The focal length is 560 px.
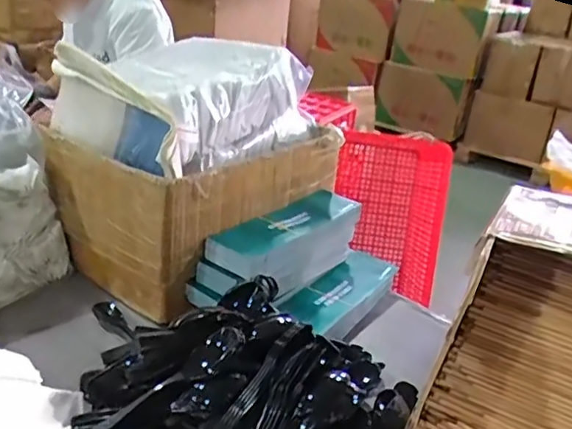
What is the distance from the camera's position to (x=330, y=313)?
785 mm

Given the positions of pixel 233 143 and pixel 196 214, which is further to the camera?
pixel 233 143

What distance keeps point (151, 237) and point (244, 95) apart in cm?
25.1

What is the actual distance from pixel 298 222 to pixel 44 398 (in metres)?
0.44

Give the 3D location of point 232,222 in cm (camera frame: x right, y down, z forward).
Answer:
(-7.8, 1.2, 81.3)

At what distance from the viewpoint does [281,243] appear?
80.2cm

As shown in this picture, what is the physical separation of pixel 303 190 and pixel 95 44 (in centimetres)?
86.3

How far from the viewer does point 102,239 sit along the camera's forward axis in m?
0.78

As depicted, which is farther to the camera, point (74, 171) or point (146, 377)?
point (74, 171)

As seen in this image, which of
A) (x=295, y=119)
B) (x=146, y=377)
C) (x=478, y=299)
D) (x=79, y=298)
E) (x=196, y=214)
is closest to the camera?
(x=146, y=377)

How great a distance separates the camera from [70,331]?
2.397 feet

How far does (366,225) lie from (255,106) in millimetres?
1208

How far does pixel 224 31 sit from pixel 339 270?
5.882 ft

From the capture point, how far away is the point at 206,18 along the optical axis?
214.3 centimetres

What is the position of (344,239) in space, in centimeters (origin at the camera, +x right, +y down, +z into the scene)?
(9.5, 4.1, 90.6)

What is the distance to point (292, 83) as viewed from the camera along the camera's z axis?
0.93 meters

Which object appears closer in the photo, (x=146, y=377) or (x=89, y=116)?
(x=146, y=377)

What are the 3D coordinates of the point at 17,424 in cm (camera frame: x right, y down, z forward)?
(-22.8, 17.9, 47.8)

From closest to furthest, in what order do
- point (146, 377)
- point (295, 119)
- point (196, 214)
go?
1. point (146, 377)
2. point (196, 214)
3. point (295, 119)

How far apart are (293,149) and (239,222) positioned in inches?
5.87

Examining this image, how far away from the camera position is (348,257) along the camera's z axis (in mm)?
919

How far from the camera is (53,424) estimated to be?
1.645 feet

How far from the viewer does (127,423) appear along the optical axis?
1.603ft
